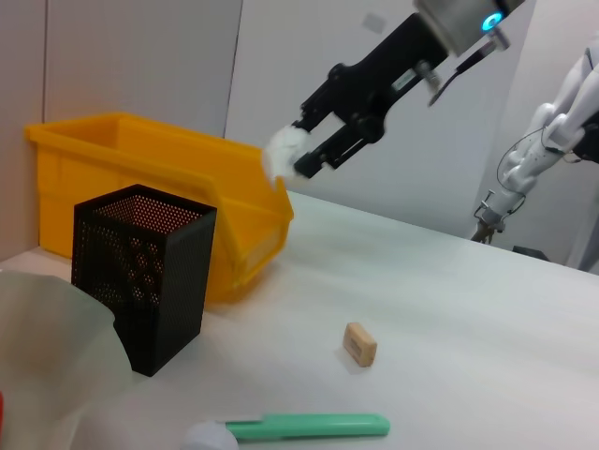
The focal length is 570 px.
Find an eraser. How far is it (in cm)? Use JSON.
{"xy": [358, 342], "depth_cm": 46.0}
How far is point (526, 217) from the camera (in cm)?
261.0
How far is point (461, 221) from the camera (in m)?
0.865
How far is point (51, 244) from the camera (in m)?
0.546
